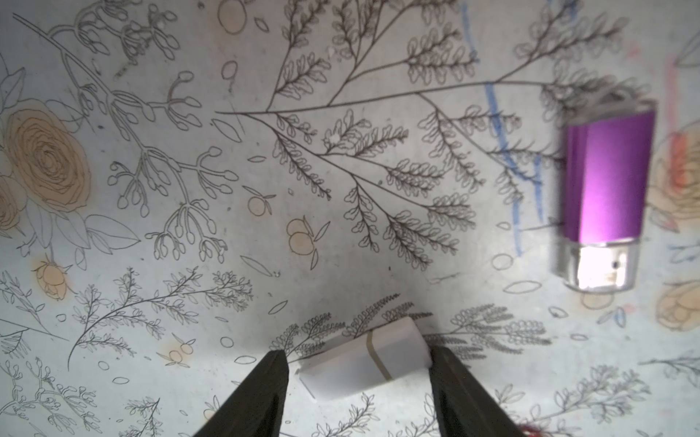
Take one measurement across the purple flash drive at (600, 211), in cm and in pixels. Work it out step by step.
True size ≈ 4.8 cm
Edges: (592, 291), (613, 104)
Size in pixels = sqrt((613 - 592)^2 + (291 - 104)^2) = 188 px
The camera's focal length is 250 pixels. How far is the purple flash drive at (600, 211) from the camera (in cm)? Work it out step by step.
Depth = focal length * true size / size in pixels = 250 * 4.8 / 188 = 6.4 cm
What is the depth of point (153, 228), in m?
0.093
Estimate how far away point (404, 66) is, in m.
0.066
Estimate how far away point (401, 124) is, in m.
0.070
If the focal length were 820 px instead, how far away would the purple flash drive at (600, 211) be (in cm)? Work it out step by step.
Depth = focal length * true size / size in pixels = 820 * 4.8 / 188 = 20.9 cm
